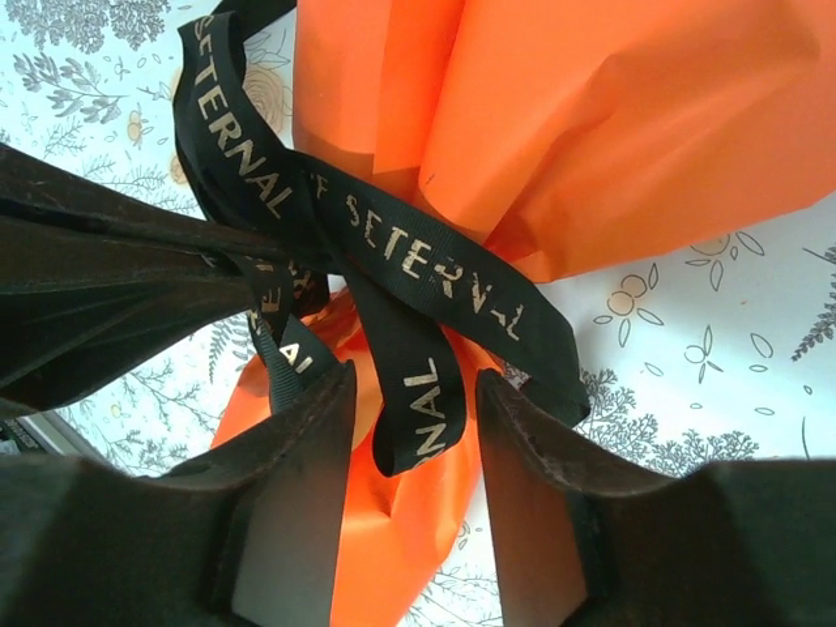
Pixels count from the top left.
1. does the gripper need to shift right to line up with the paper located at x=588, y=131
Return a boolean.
true
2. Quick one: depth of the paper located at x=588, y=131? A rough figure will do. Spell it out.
one hundred twenty-one millimetres
